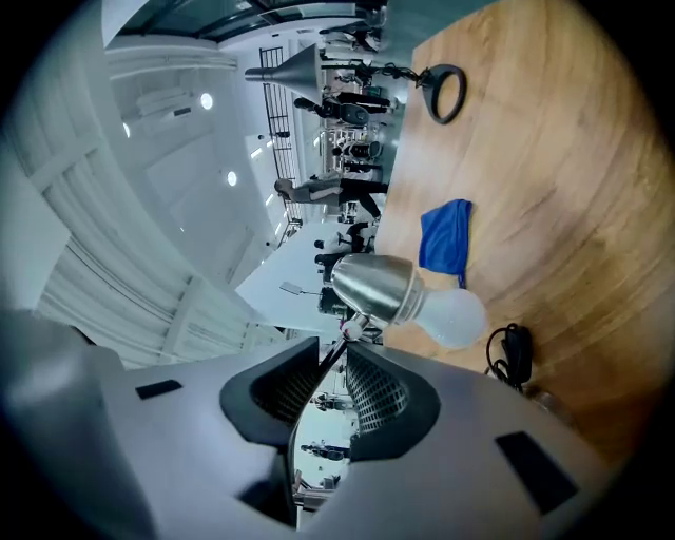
The scene depth at pixel <223, 336> is 8 ft.
The difference in camera distance, pixel <283, 134> minus pixel <292, 388>, is 14 ft.
Seen from the camera, pixel <313, 314> lies at a depth of 11 ft.
From pixel <375, 178> to pixel <188, 301> it is 12 ft.
The camera is separated from pixel <375, 178> by 9 ft.
In this image, the depth of pixel <188, 301> is roughly 5 ft.
